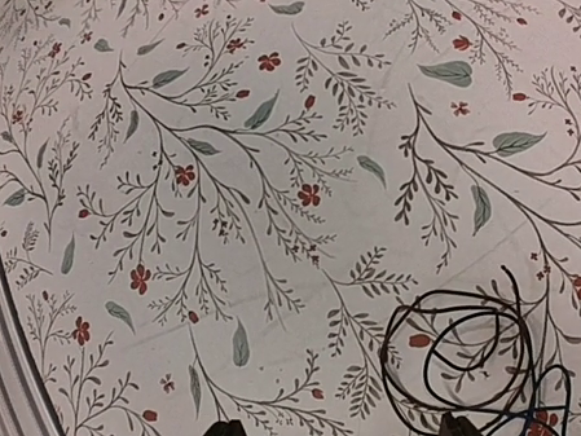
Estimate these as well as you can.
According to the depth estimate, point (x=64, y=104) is 35 centimeters from the camera.
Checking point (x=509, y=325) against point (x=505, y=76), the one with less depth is point (x=509, y=325).
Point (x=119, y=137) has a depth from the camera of 32 centimeters.
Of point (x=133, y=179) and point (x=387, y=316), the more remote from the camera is point (x=133, y=179).
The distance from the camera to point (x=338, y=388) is 22 centimeters.
